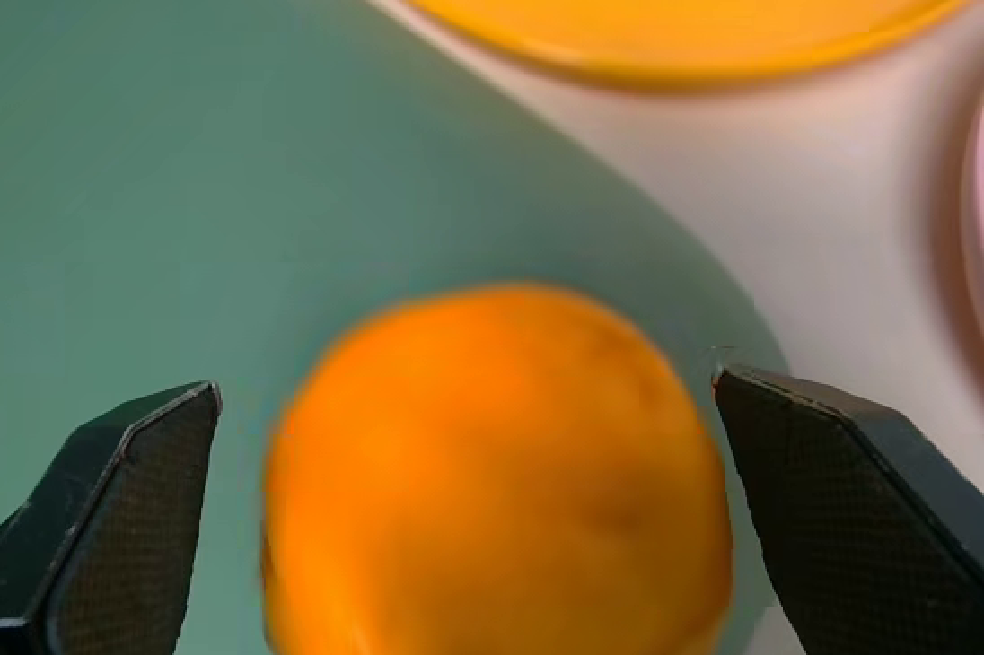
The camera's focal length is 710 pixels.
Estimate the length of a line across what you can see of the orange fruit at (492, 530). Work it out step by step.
Real size ≈ 5.6 cm
Opposite edges: (264, 530), (729, 530)
Apparent size = 729 − 264 = 465 px
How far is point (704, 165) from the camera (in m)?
0.172
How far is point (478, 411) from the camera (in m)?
0.083
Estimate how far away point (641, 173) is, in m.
0.172
